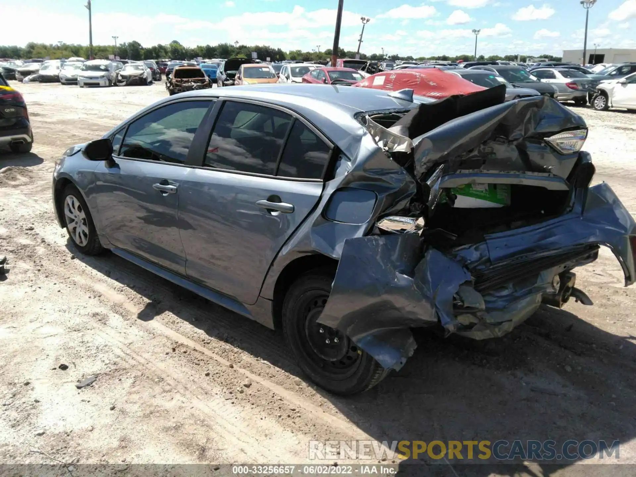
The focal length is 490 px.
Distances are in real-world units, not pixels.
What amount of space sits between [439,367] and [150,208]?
2536mm

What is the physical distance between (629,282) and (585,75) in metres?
23.7

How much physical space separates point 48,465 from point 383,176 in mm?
2383

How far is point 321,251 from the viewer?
9.24 feet

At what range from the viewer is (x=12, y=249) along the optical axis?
547 cm

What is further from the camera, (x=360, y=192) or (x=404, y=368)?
(x=404, y=368)

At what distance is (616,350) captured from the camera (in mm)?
3484

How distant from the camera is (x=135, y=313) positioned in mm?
4156

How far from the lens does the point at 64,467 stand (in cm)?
261

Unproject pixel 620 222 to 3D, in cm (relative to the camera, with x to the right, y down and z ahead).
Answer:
(187, -10, 307)

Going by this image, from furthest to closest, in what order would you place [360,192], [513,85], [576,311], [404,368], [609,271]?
[513,85] → [609,271] → [576,311] → [404,368] → [360,192]

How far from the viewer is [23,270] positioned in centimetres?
498

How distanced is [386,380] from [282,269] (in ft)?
3.30

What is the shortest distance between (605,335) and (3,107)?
10744mm

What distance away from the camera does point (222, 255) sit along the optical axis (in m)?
3.49

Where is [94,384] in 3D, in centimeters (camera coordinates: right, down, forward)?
(-147, 96, 326)

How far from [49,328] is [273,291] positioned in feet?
6.53

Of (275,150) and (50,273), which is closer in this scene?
(275,150)

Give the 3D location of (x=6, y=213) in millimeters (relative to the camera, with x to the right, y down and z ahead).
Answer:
(-4163, -330, 6617)

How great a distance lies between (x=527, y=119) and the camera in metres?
2.82

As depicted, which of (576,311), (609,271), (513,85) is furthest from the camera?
(513,85)

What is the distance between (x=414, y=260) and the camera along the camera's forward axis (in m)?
2.67
